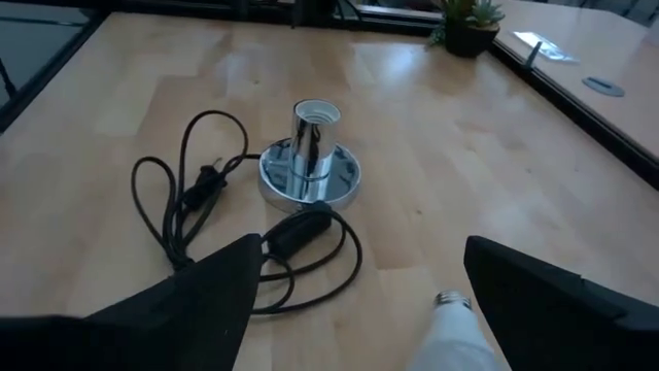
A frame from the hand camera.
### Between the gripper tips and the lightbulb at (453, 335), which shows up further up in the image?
the gripper tips

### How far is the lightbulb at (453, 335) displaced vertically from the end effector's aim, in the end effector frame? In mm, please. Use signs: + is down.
117

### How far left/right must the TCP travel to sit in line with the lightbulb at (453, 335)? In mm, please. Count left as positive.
-72

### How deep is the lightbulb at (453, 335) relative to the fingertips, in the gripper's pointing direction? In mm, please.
80

